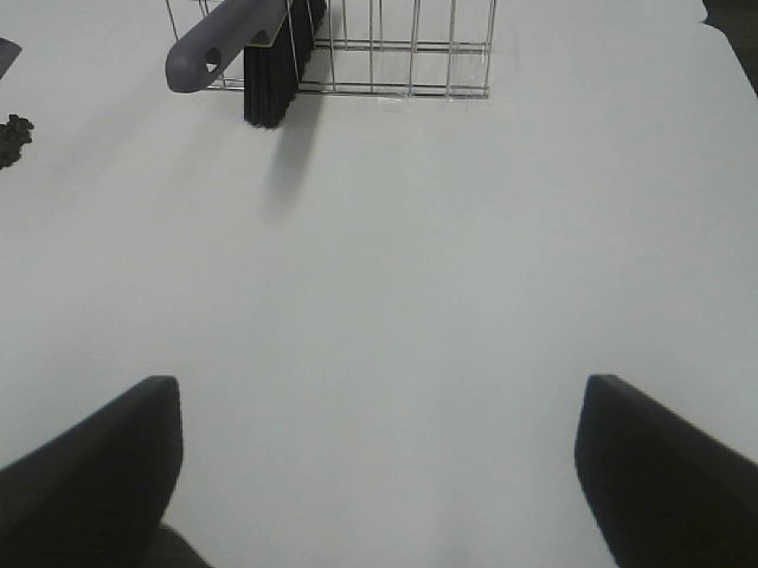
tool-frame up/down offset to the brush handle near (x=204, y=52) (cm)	up 6.2
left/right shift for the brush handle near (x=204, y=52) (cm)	left 10.5
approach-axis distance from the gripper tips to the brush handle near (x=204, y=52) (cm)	30.5
